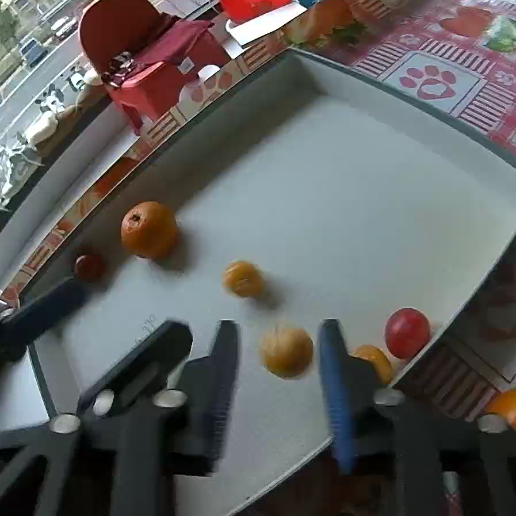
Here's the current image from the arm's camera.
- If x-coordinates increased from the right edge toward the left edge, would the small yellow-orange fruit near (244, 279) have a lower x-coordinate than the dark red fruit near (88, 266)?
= yes
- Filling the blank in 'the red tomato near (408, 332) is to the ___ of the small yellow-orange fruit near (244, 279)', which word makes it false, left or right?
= left
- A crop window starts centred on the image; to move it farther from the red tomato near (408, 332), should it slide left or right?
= left
